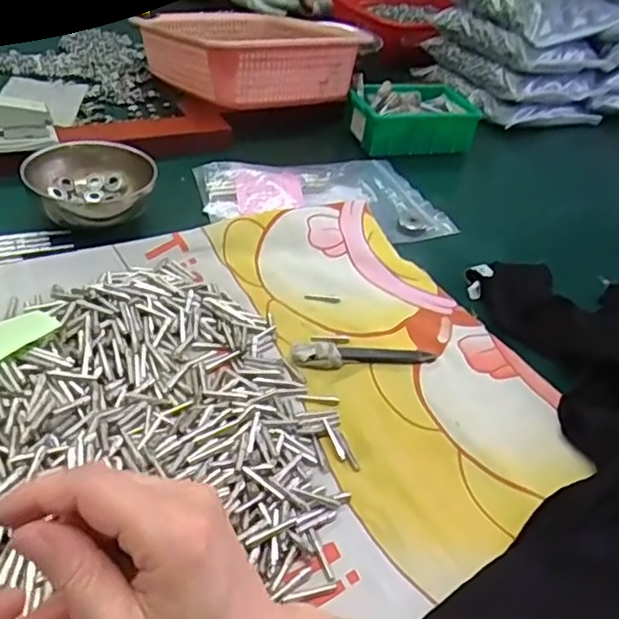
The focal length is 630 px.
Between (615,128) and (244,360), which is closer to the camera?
(244,360)

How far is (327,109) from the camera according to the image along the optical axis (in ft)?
2.51

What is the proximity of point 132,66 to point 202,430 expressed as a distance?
62.4 centimetres

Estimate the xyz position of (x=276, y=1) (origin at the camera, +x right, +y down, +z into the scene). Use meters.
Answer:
(-0.052, -0.490, 1.000)

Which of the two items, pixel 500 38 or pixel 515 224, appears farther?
pixel 515 224

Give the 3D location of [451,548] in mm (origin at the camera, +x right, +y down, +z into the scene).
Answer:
(78, 132, 348)

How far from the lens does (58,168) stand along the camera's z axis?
0.55 m

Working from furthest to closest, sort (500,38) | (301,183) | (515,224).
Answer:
(515,224) → (500,38) → (301,183)

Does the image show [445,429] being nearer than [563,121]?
Yes

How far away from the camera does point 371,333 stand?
1.561 ft

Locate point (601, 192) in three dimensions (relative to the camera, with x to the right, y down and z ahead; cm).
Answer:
(39.2, -15.8, 84.6)

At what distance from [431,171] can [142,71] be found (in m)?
0.40

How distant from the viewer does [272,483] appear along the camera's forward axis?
35.6 centimetres

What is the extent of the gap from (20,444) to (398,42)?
80.5cm

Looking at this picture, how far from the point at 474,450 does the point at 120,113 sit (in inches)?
22.31

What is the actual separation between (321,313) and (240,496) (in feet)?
0.61

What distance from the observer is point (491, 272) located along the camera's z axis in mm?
543

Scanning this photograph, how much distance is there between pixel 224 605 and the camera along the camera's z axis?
214 millimetres

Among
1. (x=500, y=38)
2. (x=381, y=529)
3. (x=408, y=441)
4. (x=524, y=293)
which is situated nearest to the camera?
(x=381, y=529)

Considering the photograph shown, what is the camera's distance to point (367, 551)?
1.117 feet

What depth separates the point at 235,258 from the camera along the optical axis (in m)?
0.54

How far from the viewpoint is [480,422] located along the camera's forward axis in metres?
0.42

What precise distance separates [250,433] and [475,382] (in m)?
0.17
